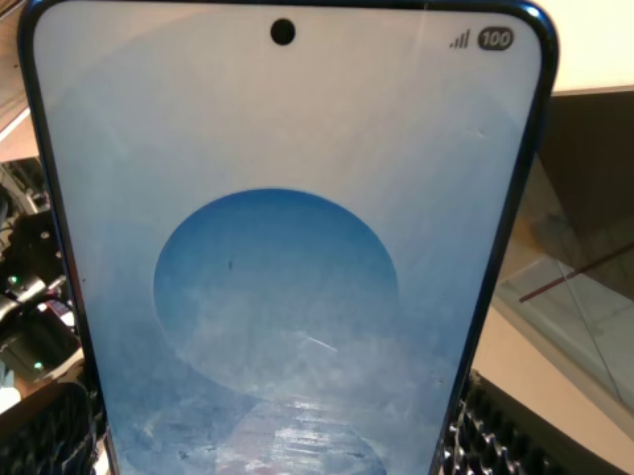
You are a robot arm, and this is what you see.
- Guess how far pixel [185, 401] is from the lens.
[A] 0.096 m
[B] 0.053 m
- [A]
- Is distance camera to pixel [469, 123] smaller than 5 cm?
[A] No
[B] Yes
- [A]
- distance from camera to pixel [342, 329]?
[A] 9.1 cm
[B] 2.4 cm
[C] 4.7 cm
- [A]
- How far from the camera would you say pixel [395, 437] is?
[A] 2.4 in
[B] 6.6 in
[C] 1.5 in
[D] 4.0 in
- [D]
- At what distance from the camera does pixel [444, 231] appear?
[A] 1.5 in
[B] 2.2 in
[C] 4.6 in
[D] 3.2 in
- [D]
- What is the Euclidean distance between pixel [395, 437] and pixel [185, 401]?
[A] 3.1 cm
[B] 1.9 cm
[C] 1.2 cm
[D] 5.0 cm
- [D]
